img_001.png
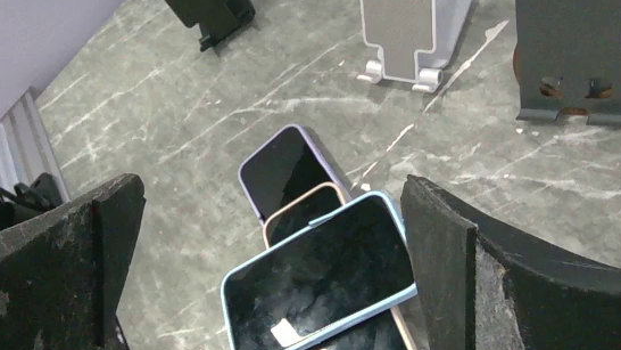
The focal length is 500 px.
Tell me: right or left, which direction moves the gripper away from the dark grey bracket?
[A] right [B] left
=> [B]
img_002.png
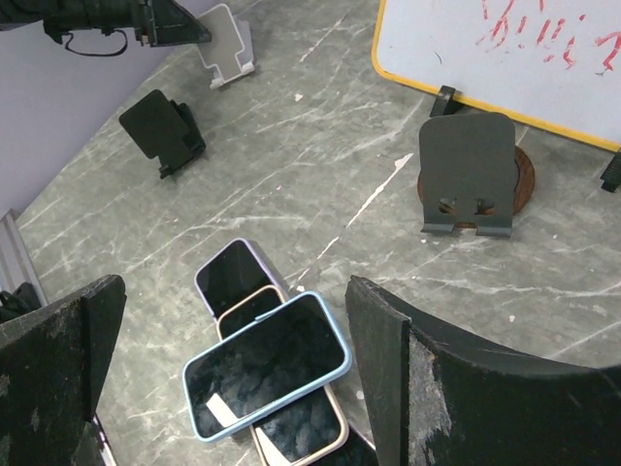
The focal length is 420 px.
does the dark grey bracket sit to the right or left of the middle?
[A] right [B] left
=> [A]
